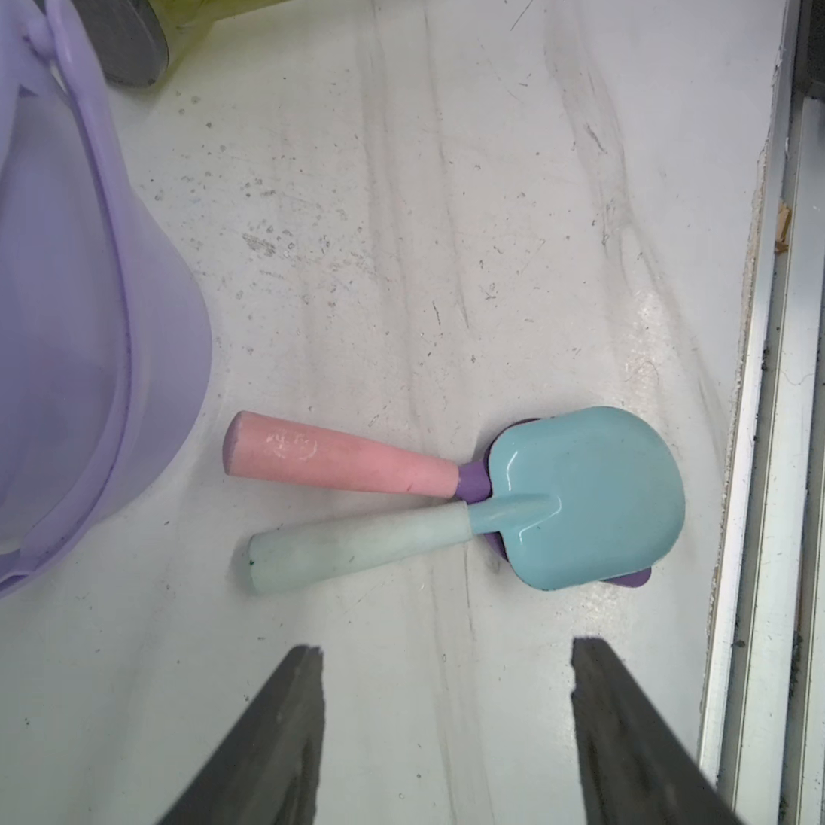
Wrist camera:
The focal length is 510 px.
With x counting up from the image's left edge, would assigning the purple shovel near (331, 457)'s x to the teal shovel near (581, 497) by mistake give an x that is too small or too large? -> Too small.
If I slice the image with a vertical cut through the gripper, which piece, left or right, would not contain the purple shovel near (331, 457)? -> Right.
